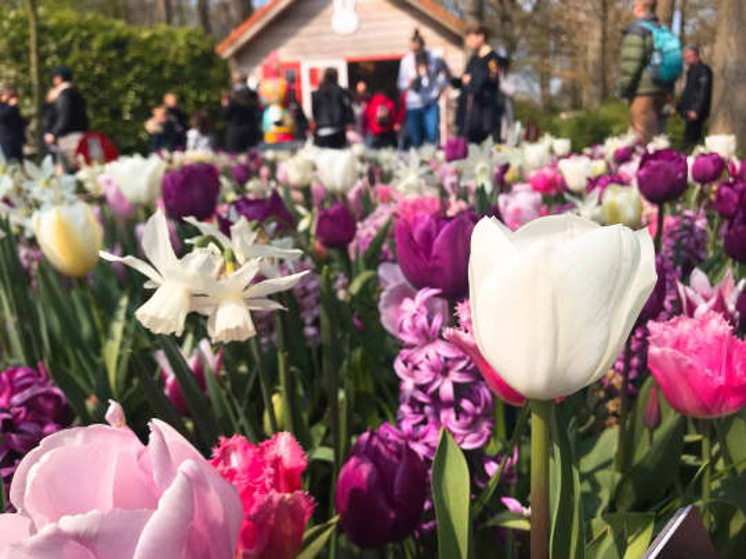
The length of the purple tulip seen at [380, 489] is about three inches.
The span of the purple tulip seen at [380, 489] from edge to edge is two inches.
